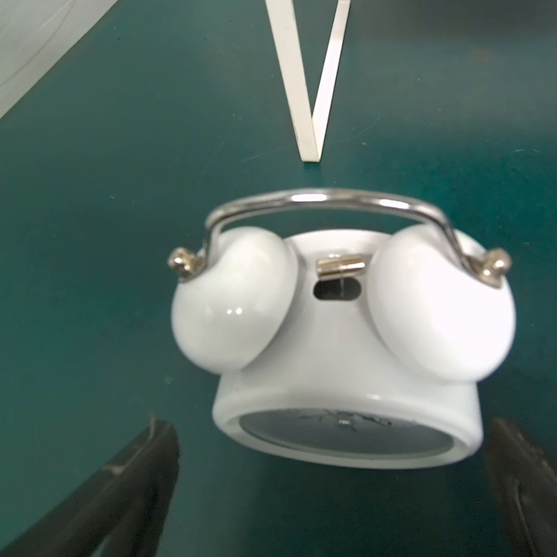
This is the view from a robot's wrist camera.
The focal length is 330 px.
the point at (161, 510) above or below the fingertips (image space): below
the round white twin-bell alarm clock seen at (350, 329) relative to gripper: 0 cm to the right, 3 cm up and 1 cm forward
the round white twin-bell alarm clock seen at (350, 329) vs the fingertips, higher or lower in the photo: higher
